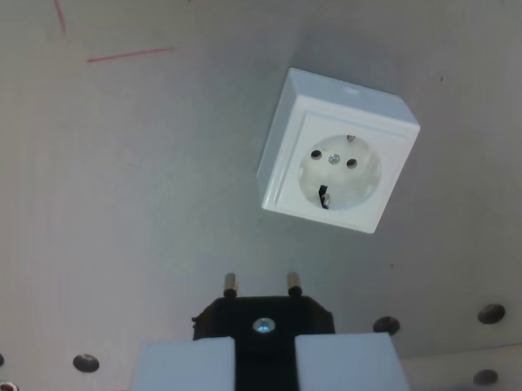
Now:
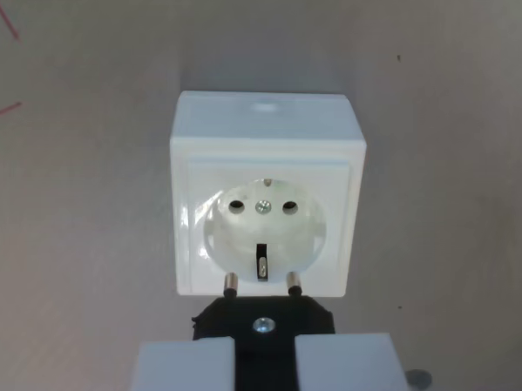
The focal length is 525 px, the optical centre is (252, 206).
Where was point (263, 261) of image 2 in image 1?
[327, 196]
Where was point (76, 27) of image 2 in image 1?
[228, 5]
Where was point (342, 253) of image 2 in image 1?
[383, 201]
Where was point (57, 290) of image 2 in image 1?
[145, 198]
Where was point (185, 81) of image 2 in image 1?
[291, 61]
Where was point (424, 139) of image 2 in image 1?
[442, 141]
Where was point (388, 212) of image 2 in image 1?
[403, 189]
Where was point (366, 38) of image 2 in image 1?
[422, 60]
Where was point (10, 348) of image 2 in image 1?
[90, 238]
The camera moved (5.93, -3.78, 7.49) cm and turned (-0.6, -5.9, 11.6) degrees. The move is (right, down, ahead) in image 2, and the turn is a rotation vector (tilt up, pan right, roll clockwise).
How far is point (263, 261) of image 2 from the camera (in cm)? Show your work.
In image 1: (327, 196)
Lens distortion: small
Corrected for the turn = (327, 196) rotated by (0.6, 5.9, -11.6) degrees = (379, 170)
Shift in x = 379 - 263 = 116 px
Pixels from centre = 379 - 252 = 127 px
Depth = (focal length × move right - pixels from centre × move ahead) / shift = (525 × 5.93 - 127 × 7.49) / 116 = (3113.25 - 951.23) / 116 = 2162.02 / 116 = 18.6 cm
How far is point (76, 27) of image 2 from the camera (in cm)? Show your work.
In image 1: (228, 5)
Lens distortion: small
Corrected for the turn = (228, 5) rotated by (0.6, 5.9, -11.6) degrees = (241, 3)
Shift in x = 241 - 76 = 165 px
Pixels from centre = 241 - 252 = -11 px
Depth = (focal length × move right - pixels from centre × move ahead) / shift = (525 × 5.93 - (-11) × 7.49) / 165 = (3113.25 - (-82.39)) / 165 = 3195.64 / 165 = 19.4 cm
